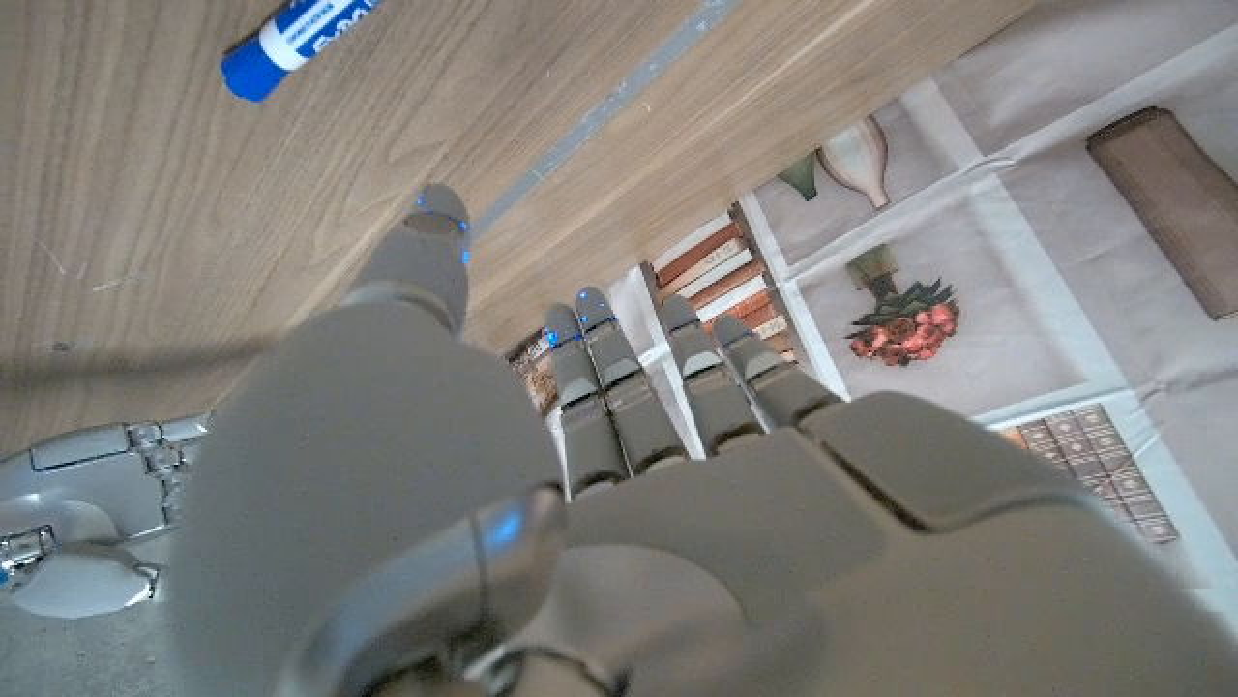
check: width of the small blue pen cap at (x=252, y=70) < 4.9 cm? yes
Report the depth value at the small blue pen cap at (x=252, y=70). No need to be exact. About 0.20 m.
